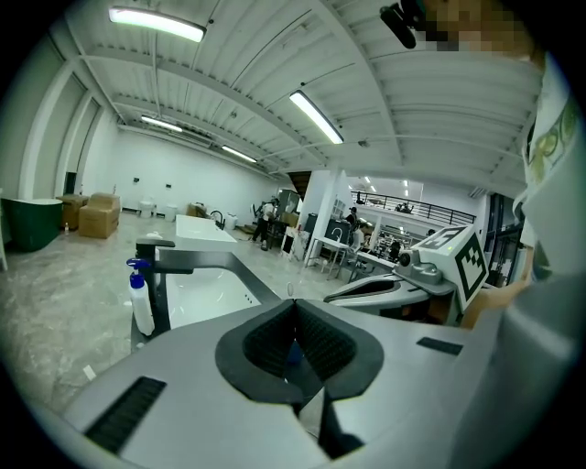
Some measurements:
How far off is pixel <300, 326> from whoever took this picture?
0.09 metres

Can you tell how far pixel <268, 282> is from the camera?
2.23 metres

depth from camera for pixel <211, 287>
0.57 metres

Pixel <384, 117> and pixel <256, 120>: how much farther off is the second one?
1.19 metres

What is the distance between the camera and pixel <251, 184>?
5.16 metres

